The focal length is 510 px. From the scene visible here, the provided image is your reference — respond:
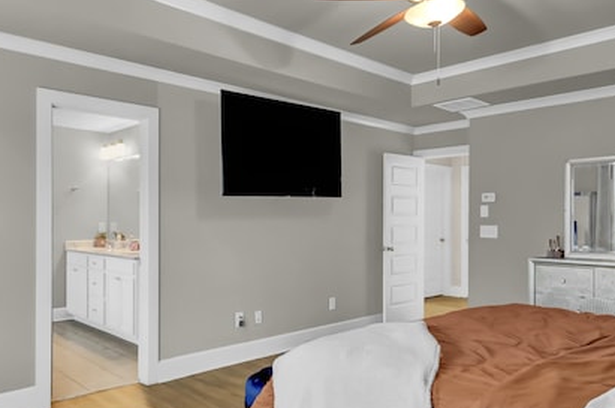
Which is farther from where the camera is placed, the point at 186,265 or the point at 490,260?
the point at 490,260

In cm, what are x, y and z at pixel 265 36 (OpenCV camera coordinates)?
(-31, -121, 375)

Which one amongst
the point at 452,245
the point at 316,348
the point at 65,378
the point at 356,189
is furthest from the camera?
the point at 452,245

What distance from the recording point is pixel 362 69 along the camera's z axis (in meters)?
4.56

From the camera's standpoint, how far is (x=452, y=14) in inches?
105

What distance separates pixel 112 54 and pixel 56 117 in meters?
2.60

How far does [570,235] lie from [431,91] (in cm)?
179

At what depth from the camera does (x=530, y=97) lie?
16.2ft

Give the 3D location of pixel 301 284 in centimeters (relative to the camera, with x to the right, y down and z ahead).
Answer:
(-7, 79, 497)

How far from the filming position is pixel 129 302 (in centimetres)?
459

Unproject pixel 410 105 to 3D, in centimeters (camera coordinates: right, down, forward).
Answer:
(99, -96, 515)

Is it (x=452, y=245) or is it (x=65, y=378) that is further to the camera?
(x=452, y=245)

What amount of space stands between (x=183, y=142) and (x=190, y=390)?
1895 millimetres

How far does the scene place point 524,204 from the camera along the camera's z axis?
16.8 feet

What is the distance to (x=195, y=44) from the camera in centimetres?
331

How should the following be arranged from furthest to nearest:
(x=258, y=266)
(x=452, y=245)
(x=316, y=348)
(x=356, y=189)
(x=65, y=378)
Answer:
1. (x=452, y=245)
2. (x=356, y=189)
3. (x=258, y=266)
4. (x=65, y=378)
5. (x=316, y=348)

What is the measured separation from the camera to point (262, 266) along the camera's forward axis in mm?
4609

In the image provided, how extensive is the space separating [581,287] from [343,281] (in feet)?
7.06

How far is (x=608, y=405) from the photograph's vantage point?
4.88 feet

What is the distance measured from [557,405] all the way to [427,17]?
75.4 inches

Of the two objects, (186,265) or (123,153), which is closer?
(186,265)

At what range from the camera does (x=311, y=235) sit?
5098 millimetres

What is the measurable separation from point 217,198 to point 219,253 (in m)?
0.47
